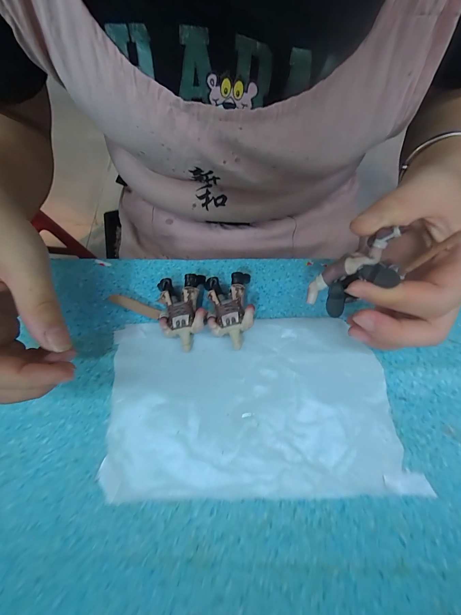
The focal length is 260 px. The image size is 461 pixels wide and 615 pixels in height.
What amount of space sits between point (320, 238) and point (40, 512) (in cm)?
38.7

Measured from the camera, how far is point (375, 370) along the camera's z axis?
0.19m

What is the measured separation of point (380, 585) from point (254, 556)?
0.07 m

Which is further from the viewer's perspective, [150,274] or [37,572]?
[150,274]

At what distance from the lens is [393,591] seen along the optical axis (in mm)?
144

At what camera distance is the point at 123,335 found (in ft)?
0.69

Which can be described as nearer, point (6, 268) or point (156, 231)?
point (6, 268)

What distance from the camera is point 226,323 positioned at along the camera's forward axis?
19.3cm

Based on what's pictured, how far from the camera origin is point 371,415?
7.05 inches

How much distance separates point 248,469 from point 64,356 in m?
0.14

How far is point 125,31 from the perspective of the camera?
158 millimetres

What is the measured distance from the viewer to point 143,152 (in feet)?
0.71

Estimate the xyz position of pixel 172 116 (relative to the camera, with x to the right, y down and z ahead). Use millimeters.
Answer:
(-41, -134, 180)

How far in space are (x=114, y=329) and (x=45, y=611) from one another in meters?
0.17

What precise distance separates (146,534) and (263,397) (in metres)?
0.11

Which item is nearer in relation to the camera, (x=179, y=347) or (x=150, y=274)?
(x=179, y=347)

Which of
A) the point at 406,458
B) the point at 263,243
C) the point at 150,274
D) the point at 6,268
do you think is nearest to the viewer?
the point at 6,268

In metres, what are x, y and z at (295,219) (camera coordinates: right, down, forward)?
(0.081, -0.110, 0.321)

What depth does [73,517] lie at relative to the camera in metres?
0.16

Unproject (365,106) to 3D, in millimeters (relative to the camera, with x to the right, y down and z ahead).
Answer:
(94, -140, 178)

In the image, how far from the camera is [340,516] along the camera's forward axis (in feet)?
0.52

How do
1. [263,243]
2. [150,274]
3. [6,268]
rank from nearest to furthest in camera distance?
[6,268]
[150,274]
[263,243]

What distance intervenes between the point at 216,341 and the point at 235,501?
10.6 cm
